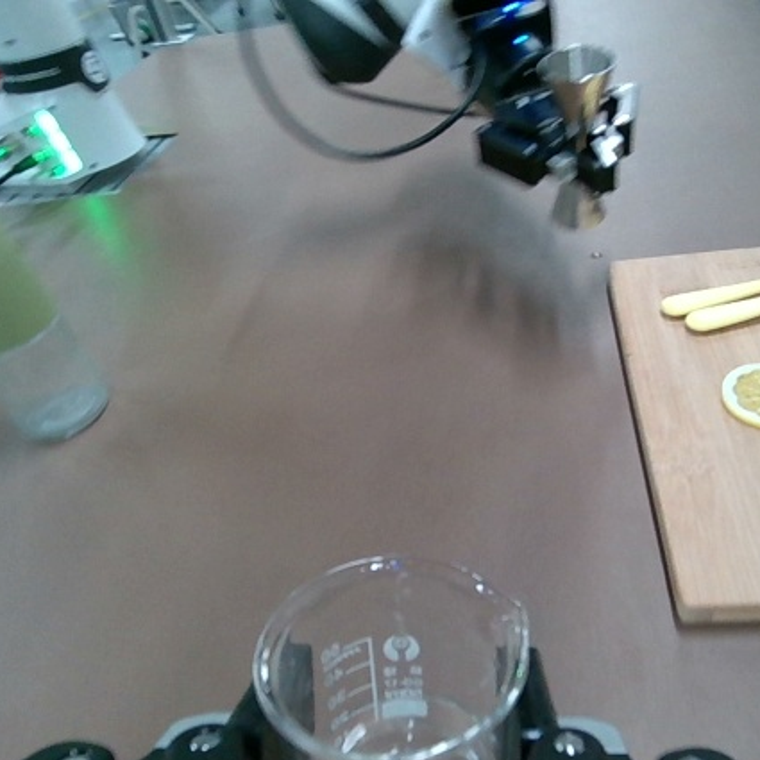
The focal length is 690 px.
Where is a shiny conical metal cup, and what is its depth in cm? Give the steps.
Location: (576, 72)
Opposite edges: (558, 104), (608, 77)
Apparent size = sqrt((608 - 558)**2 + (104 - 77)**2) = 57 px
Actual size ~ 3.4 cm
Depth = focal length * actual size / apparent size = 690 * 3.4 / 57 = 41.2 cm
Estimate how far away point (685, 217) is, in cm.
64.2
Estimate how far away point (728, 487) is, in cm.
39.1
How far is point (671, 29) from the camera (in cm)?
105.1
